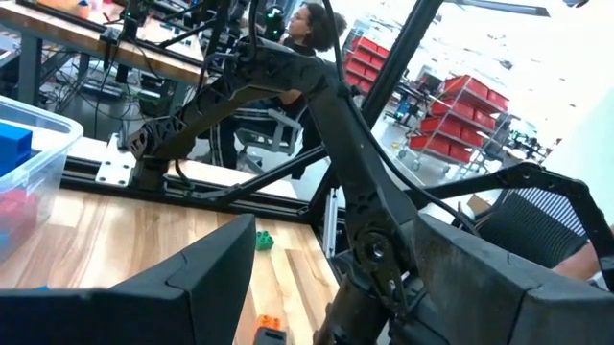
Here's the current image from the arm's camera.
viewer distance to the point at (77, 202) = 19.9 in.
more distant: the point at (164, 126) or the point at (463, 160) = The point at (463, 160).
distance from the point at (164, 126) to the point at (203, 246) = 19.5 in.
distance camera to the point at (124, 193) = 21.9 in.
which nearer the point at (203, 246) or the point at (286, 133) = The point at (203, 246).
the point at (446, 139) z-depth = 168.3 in.
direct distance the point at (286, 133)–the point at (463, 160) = 131.4 in.
